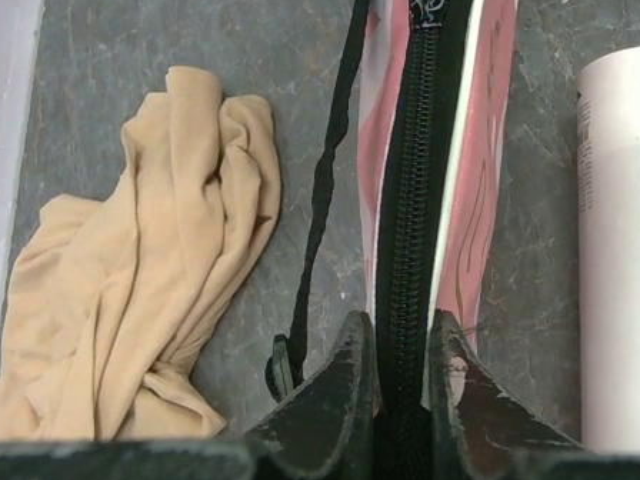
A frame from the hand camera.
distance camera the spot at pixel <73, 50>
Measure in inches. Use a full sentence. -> The spot at pixel <73, 50> lies at roughly 23.1 in from the camera.
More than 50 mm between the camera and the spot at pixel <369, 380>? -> Yes.
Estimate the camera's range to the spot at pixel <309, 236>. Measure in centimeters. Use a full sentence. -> The depth of the spot at pixel <309, 236> is 41.3 cm.
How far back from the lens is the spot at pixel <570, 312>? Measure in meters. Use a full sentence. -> The spot at pixel <570, 312> lies at roughly 0.323 m from the camera.
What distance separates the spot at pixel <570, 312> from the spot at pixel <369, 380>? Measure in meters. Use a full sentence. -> Measured point to point, the spot at pixel <570, 312> and the spot at pixel <369, 380> are 0.256 m apart.
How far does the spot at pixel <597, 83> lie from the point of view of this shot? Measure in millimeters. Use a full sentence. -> In this image, the depth of the spot at pixel <597, 83> is roughly 281 mm.
